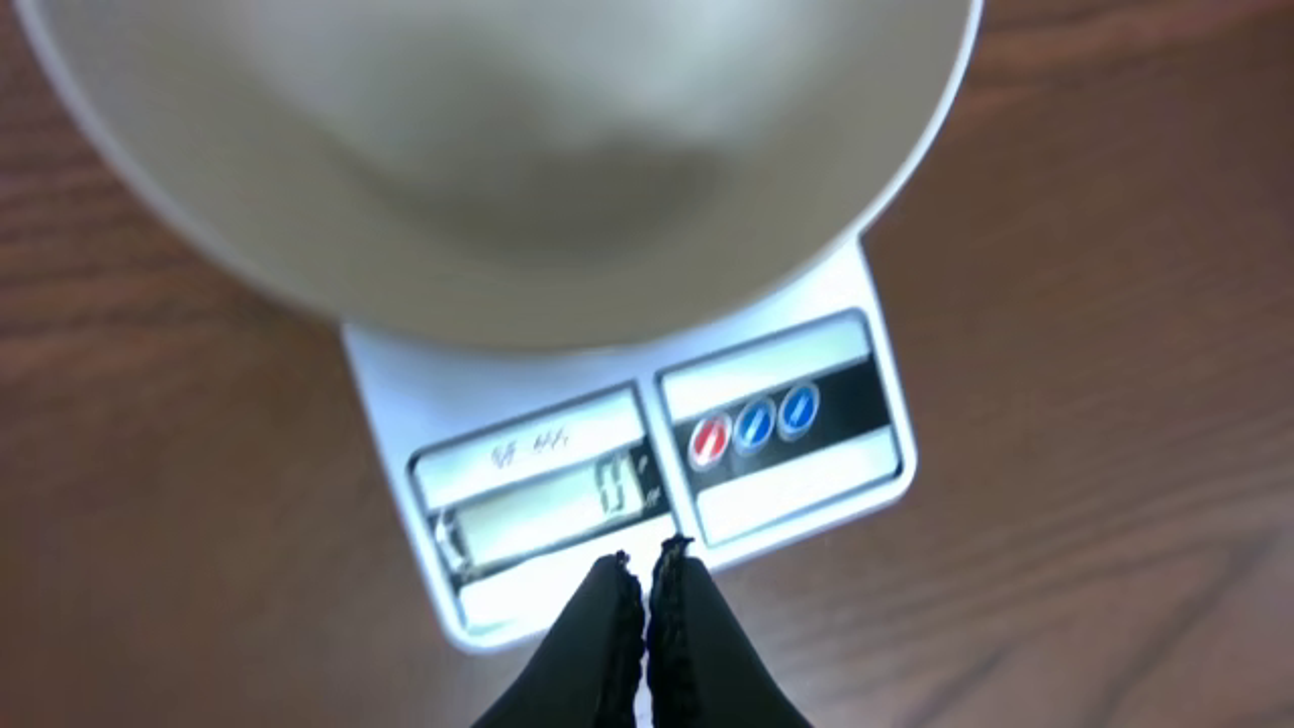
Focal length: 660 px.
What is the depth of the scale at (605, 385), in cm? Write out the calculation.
Actual span ≈ 15.0 cm
Opposite edges: (395, 495), (888, 345)
Apparent span = √((888 − 395)² + (495 − 345)²) = 515 px
Depth = focal length × actual span ÷ apparent span = 660 × 15.0 ÷ 515 = 19.2 cm
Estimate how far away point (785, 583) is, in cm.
21.2
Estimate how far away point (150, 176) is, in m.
0.099
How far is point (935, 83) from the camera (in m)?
0.116
